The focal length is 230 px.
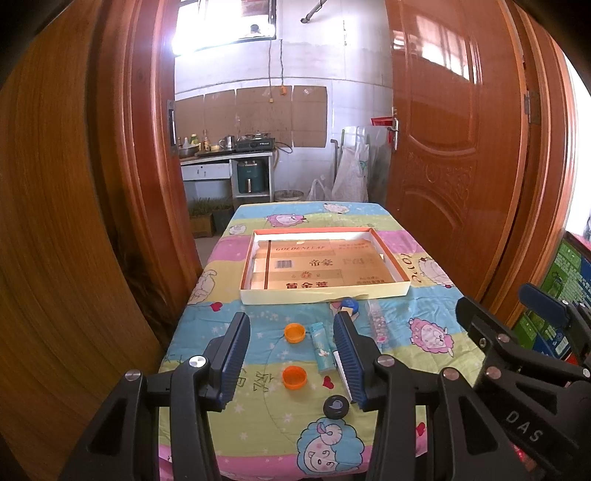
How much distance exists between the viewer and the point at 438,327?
1.015 feet

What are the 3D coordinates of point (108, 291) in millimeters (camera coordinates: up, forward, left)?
(-38, 195, 212)

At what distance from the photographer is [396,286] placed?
36.8 cm

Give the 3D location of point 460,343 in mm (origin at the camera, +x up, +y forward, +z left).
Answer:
(-137, 276, -272)

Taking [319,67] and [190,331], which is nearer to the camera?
[190,331]

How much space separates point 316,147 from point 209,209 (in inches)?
47.65

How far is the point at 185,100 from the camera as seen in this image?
5.705 ft

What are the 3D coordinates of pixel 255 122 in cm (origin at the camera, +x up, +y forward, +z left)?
(134.0, 193.3, 37.9)

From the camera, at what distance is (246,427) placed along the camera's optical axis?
0.199 metres

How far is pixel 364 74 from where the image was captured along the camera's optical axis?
1661 mm

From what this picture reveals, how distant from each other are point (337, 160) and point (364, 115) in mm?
589

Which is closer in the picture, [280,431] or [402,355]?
[280,431]

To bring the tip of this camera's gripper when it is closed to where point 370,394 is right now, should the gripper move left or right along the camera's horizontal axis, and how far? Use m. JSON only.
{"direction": "right", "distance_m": 0.027}

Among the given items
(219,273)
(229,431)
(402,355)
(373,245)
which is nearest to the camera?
(229,431)

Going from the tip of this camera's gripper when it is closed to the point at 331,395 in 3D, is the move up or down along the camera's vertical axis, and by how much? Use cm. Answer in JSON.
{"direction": "down", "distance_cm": 12.6}

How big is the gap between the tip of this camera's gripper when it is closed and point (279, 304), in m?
0.249

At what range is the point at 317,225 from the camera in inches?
25.49

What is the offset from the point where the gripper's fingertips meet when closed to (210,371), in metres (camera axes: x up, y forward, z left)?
(-0.007, -0.058, 0.030)

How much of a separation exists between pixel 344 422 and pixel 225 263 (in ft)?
1.254

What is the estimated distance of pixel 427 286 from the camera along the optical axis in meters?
0.401

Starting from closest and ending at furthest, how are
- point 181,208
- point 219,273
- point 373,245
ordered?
point 181,208, point 219,273, point 373,245

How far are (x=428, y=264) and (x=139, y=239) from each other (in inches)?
22.89

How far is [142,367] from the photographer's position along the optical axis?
238 millimetres

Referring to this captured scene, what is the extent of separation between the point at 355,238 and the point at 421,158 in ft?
2.066

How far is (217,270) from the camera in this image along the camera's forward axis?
455 mm

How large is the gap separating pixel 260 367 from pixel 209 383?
8.89 inches

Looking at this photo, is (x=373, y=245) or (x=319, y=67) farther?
(x=319, y=67)
